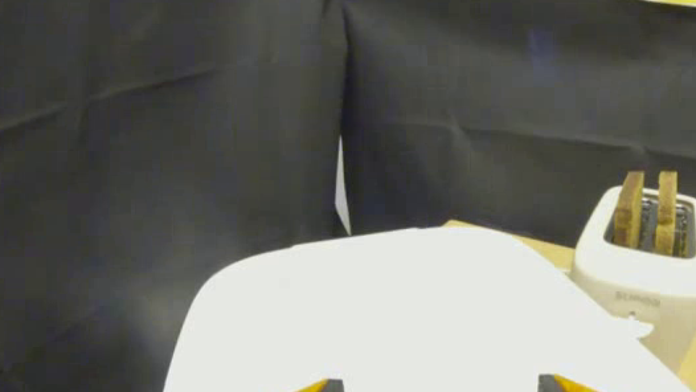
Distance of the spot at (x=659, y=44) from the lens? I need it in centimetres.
about 49.0 centimetres
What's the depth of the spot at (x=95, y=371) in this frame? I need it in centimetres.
about 68.8 centimetres
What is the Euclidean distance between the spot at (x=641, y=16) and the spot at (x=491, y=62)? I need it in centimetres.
about 29.1 centimetres
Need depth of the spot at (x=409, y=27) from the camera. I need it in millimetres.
about 795 millimetres
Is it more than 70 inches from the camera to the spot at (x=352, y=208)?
no
